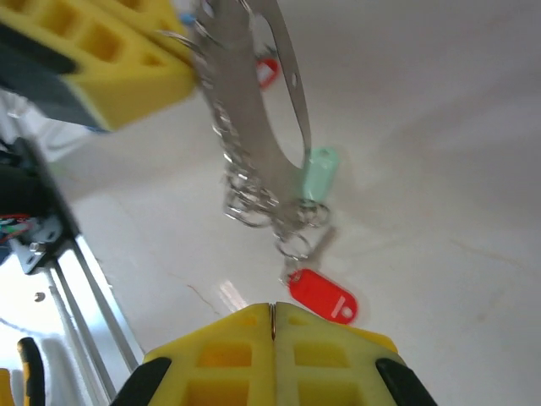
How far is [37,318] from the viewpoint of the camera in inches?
12.94

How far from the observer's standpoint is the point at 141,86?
10.6 cm

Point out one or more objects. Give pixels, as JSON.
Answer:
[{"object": "upright keyring", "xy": [254, 110]}]

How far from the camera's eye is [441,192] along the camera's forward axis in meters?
0.20

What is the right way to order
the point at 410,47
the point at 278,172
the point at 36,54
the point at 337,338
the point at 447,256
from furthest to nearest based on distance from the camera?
1. the point at 410,47
2. the point at 447,256
3. the point at 278,172
4. the point at 36,54
5. the point at 337,338

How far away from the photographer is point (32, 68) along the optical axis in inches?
3.73

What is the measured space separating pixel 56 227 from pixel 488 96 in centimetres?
39.9

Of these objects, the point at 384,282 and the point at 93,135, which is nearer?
the point at 384,282

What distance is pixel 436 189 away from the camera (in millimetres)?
207

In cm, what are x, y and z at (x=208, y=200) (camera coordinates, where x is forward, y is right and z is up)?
(28.2, -5.1, 0.3)

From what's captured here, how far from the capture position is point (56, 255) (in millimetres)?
348

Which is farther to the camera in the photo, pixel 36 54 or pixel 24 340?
pixel 24 340

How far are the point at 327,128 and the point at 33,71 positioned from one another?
7.67 inches

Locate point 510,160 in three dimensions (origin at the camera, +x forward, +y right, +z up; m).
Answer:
(0.195, 0.143, 0.025)

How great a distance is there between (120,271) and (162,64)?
0.799 feet

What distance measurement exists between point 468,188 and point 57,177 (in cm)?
41.4

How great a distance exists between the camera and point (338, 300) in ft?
0.69

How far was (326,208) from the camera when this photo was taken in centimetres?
23.5
